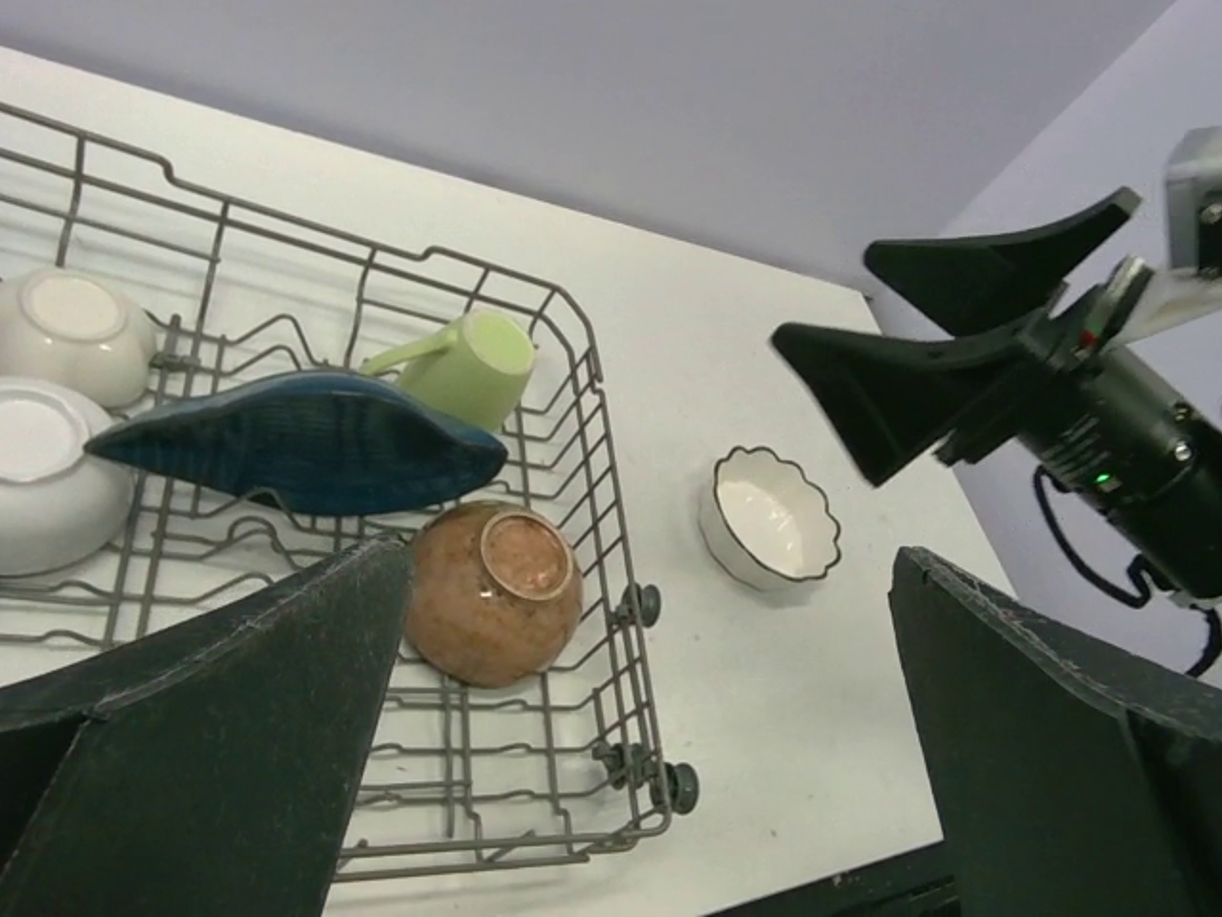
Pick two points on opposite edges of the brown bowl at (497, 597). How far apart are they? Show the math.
Actual span ≈ 11.7 cm
Edge pixels: (488, 687), (501, 502)
Apparent span = √((501 − 488)² + (687 − 502)²) = 185 px
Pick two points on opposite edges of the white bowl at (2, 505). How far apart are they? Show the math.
Actual span ≈ 10.2 cm
Edge pixels: (3, 377), (3, 574)
Apparent span = 574 − 377 = 197 px
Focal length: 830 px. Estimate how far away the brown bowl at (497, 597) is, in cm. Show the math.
Distance = focal length × actual span ÷ apparent span = 830 × 11.7 ÷ 185 = 52.5 cm
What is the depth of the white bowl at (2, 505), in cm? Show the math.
Distance = focal length × actual span ÷ apparent span = 830 × 10.2 ÷ 197 = 43.0 cm
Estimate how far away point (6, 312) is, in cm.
46.6
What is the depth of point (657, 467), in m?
0.755
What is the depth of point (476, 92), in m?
0.768
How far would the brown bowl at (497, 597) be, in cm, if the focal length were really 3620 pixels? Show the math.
Distance = focal length × actual span ÷ apparent span = 3620 × 11.7 ÷ 185 = 228.9 cm
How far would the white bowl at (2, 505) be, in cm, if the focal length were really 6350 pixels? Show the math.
Distance = focal length × actual span ÷ apparent span = 6350 × 10.2 ÷ 197 = 328.8 cm
